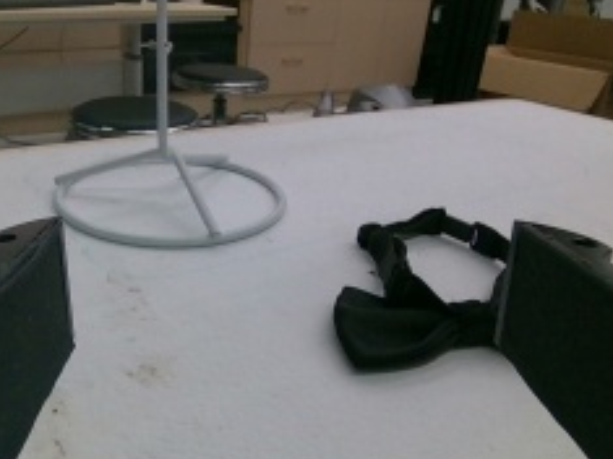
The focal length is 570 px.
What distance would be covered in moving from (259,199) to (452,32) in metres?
1.419

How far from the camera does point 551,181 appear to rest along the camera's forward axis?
1.461 ft

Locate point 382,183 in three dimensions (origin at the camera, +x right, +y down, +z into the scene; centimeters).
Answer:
(5.1, -3.2, 40.2)

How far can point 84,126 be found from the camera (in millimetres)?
1253

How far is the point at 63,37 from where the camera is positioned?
2232 millimetres

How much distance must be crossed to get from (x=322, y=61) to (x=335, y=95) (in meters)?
0.240

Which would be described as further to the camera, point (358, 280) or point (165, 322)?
point (358, 280)

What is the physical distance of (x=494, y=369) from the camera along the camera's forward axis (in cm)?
22.4

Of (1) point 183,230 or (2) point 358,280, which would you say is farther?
(1) point 183,230

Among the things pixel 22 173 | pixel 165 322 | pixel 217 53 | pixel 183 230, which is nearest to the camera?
pixel 165 322

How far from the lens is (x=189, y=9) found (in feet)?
5.212

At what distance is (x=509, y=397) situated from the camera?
0.693 feet

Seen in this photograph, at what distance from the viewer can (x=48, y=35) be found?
2.220 m

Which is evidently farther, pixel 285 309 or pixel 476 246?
pixel 476 246

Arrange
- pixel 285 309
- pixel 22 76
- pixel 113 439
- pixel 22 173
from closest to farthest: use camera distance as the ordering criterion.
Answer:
pixel 113 439 < pixel 285 309 < pixel 22 173 < pixel 22 76

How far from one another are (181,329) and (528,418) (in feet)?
0.416

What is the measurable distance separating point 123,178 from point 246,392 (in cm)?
21.3

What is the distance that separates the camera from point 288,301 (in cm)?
25.0

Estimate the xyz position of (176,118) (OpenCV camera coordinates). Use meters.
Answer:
(-0.320, -0.270, 1.352)

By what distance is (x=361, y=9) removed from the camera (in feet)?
10.835

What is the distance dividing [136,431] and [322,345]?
0.081m

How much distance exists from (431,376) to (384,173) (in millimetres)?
228

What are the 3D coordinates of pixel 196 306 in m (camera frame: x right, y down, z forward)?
(-0.047, 0.033, 0.236)
